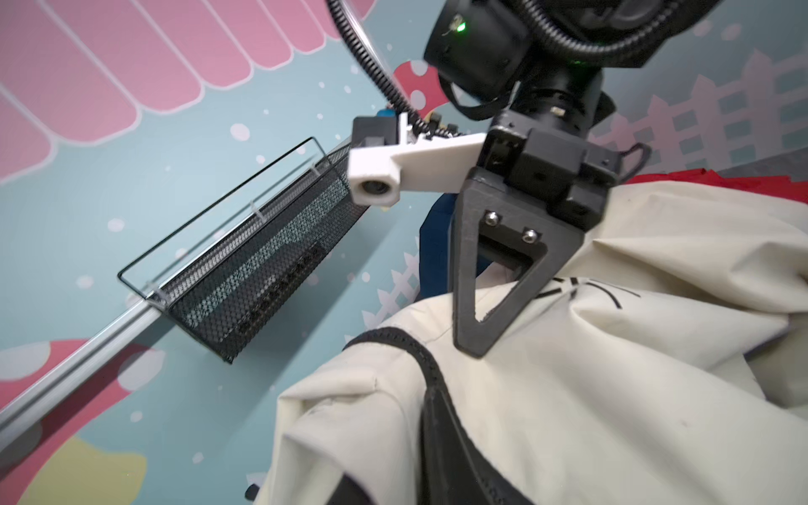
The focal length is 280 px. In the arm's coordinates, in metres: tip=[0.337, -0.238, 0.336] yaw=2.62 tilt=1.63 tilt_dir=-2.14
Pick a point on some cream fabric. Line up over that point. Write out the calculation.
Cream fabric: pixel (657, 379)
Where the gripper would land: (408, 404)
Gap right in the picture ≈ 0.074 m
Gap up in the picture ≈ 0.010 m
Picture right, in the arm's axes = (cos(yaw), sin(yaw)) = (cos(2.62), sin(2.62)) = (-0.867, 0.498)
Picture up, in the arm's axes = (-sin(yaw), cos(yaw)) = (-0.498, -0.867)
Move = gap right × picture right + gap up × picture up = 0.074 × (-0.867, 0.498) + 0.010 × (-0.498, -0.867) = (-0.069, 0.028) m
New position = tip + move = (0.337, -0.238) + (-0.069, 0.028) = (0.268, -0.210) m
Length of the move = √((-0.069)² + 0.028²) = 0.074 m
Lined up before the move (within 0.02 m)? 0.074 ≥ 0.02, so no
